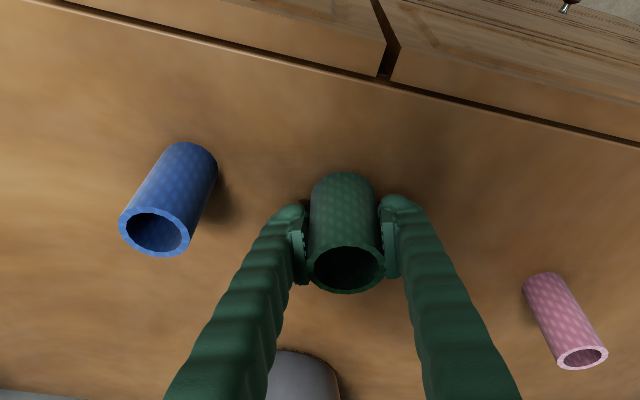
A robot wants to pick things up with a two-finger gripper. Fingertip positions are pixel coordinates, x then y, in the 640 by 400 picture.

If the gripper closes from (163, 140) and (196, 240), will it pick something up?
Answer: Yes

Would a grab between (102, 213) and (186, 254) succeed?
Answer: No

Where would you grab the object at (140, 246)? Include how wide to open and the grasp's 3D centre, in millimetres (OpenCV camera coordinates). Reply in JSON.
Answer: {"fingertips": [[123, 171], [221, 217]], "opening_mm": 58, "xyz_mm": [-83, -2, 213]}

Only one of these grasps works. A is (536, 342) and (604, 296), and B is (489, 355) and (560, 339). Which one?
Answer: A

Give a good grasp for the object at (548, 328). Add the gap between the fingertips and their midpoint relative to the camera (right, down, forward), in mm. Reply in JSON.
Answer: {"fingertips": [[523, 330], [600, 306]], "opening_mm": 54, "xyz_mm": [178, 88, 277]}

